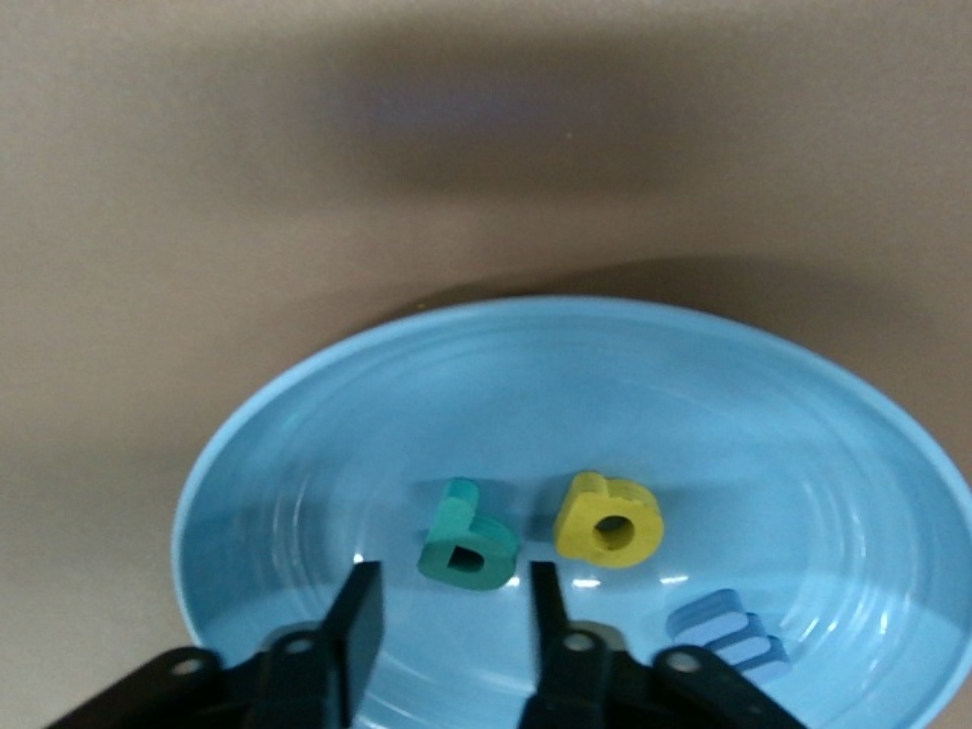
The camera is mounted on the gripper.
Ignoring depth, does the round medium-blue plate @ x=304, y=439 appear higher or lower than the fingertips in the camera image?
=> higher
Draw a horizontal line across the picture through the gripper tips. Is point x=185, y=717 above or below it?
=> below
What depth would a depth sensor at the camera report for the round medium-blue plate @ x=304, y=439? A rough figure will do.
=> about 14 centimeters
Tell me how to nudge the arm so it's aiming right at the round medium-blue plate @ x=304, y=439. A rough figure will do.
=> left by 3 centimeters, then up by 5 centimeters
